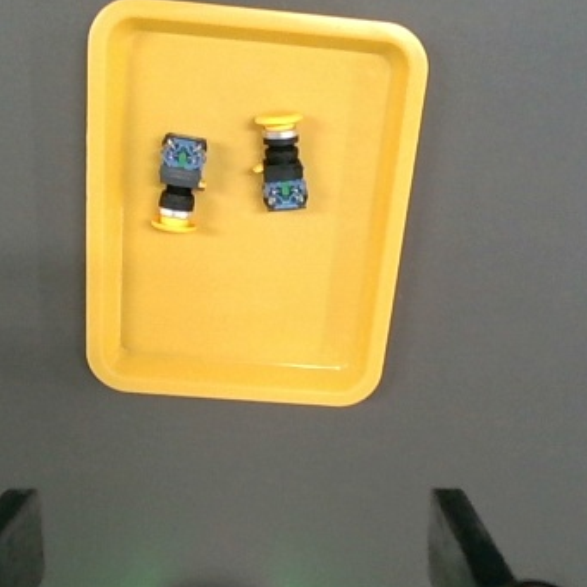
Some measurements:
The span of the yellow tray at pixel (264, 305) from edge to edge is 26.4 centimetres.
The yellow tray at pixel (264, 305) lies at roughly 61.0 centimetres from the camera.
